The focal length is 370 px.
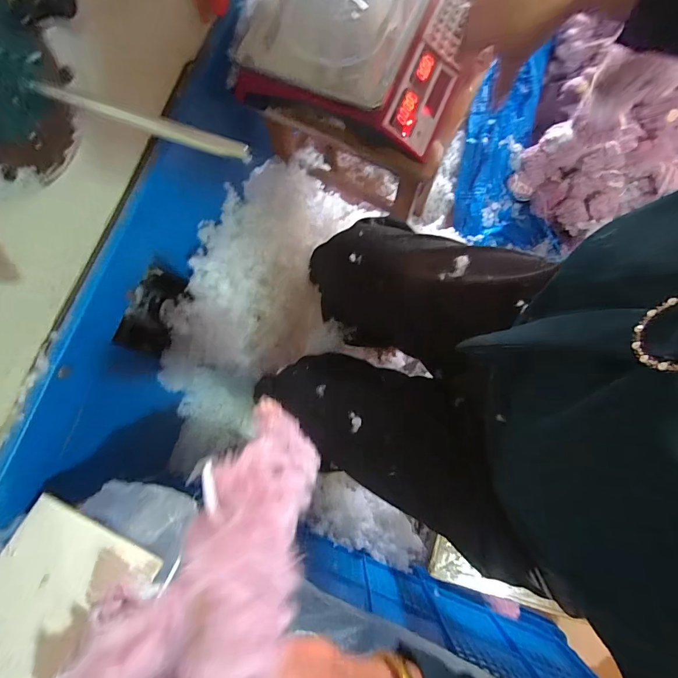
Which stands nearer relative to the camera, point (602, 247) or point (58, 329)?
point (602, 247)

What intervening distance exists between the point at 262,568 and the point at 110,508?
390 millimetres

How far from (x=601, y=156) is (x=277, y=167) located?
2.544 ft

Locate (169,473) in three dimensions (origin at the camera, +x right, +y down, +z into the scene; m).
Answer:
(-0.382, 0.303, 0.830)

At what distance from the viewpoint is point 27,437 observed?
422 millimetres

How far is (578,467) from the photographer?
18.8cm

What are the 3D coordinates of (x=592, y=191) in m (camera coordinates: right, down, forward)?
(0.630, -0.365, 0.917)

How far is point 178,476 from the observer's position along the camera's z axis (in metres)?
0.837

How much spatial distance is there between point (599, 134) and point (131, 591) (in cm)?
120.2

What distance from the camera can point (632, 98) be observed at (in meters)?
0.508

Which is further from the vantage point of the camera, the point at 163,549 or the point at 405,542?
the point at 405,542

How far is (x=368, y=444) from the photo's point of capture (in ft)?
1.448

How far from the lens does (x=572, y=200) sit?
92.9 centimetres

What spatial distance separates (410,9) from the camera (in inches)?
21.89

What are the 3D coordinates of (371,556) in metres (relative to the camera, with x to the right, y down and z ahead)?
(0.073, 0.483, 0.820)

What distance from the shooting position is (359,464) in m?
0.462

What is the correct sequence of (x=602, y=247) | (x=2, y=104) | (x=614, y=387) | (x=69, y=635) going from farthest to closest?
1. (x=69, y=635)
2. (x=2, y=104)
3. (x=602, y=247)
4. (x=614, y=387)

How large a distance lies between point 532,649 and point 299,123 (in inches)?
40.76

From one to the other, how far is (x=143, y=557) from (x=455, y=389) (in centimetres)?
42.7

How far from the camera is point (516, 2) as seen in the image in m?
0.295

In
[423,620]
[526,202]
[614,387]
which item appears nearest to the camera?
[614,387]

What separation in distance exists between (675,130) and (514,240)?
0.394m

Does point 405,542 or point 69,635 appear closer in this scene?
point 69,635
